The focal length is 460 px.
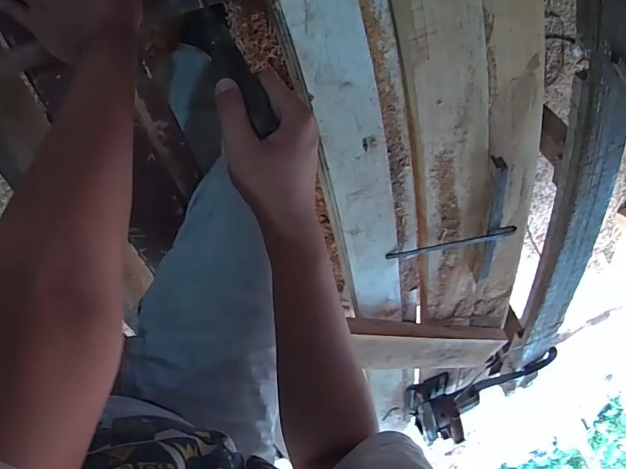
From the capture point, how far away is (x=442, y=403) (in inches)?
46.99

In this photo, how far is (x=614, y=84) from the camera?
2.096 feet

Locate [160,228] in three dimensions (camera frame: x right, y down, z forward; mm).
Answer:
(-206, -8, 592)

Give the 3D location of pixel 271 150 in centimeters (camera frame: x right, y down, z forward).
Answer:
(-3.1, -6.4, 34.4)

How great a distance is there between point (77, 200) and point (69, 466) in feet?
0.466

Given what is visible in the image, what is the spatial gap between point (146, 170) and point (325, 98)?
0.241 metres

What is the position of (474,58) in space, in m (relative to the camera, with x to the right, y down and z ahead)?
(0.229, -0.230, 0.556)

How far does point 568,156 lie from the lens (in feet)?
2.574

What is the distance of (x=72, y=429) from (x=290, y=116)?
0.888ft

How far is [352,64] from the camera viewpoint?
517 millimetres

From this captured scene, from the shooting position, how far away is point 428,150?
25.26 inches

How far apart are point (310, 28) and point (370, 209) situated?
0.984 ft

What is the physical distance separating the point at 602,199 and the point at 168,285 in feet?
2.921

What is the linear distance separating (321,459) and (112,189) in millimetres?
298

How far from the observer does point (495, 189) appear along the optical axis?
696 millimetres

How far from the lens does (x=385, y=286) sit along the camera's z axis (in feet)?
2.731

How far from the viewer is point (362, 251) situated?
2.472 feet

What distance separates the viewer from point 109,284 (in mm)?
228
